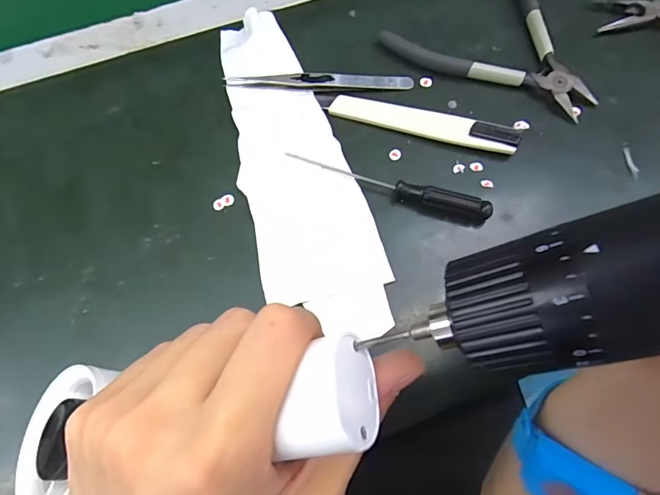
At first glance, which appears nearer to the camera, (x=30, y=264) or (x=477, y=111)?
(x=30, y=264)

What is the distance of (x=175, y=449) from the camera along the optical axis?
0.369 ft

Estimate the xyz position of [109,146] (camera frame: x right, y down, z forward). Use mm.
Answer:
(-152, -70, 290)

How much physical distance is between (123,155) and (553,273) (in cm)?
28.0

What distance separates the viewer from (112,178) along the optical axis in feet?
0.923

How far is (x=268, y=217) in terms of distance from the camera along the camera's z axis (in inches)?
10.57

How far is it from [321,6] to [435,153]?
15.1 centimetres

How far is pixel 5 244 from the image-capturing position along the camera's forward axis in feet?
0.871

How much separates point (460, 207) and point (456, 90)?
9.6cm

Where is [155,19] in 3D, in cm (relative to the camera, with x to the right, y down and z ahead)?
(-13.5, -17.6, 32.5)

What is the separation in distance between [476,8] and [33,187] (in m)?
0.342

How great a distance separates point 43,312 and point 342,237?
184 mm

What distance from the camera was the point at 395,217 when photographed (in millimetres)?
266

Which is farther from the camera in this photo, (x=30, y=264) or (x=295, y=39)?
(x=295, y=39)

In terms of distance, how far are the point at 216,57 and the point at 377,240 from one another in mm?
181

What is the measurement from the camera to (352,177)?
0.274m

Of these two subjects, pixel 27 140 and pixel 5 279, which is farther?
pixel 27 140

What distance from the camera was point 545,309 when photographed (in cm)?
9.3

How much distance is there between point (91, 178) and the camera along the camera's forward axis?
0.282m

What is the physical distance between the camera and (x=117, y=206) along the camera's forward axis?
0.899 ft

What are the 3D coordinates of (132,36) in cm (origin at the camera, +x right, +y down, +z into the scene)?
(-14.9, -16.0, 32.1)
